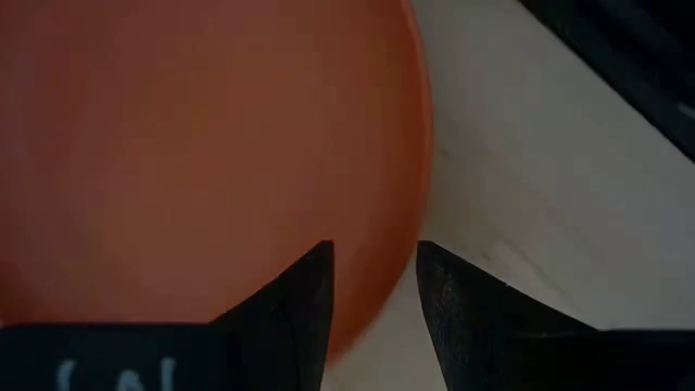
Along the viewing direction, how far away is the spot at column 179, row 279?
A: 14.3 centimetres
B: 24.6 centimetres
A

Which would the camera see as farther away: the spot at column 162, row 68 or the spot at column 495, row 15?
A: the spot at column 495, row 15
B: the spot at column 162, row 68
B

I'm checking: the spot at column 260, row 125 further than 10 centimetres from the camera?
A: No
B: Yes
B

